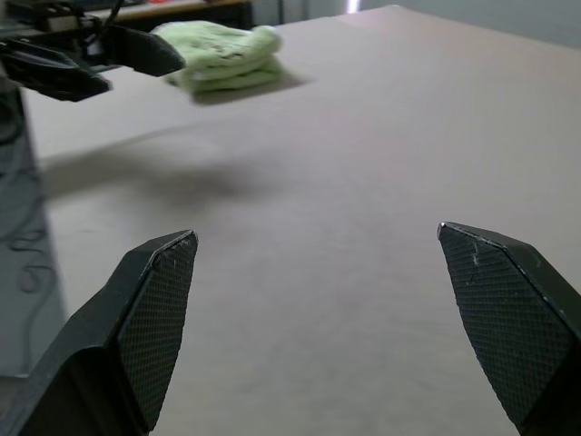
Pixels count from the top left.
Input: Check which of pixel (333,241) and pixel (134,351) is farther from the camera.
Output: Of the pair pixel (333,241) and pixel (134,351), the one farther out is pixel (333,241).
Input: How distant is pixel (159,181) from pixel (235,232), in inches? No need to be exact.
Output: The estimated distance from pixel (159,181) to pixel (235,232) is 4 inches.
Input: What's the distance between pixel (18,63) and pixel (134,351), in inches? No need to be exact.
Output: distance from pixel (18,63) to pixel (134,351) is roughly 9 inches
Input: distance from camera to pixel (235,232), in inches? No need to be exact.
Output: Measured from the camera, pixel (235,232) is 10 inches away.
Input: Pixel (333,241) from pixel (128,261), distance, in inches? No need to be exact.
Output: The actual distance between pixel (333,241) and pixel (128,261) is close to 7 inches.
